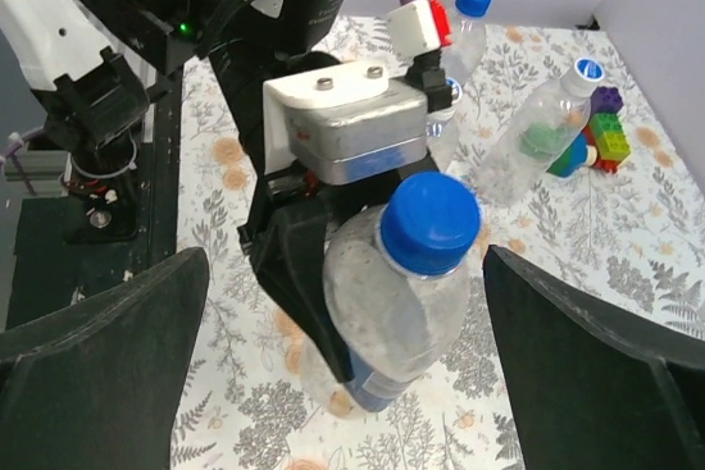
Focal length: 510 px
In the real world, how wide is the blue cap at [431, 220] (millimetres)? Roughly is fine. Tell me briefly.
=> The blue cap at [431, 220]: about 27 mm.
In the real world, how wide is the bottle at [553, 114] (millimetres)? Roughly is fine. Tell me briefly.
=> The bottle at [553, 114]: about 64 mm.
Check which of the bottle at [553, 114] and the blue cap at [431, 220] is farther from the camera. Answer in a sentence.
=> I'd go with the bottle.
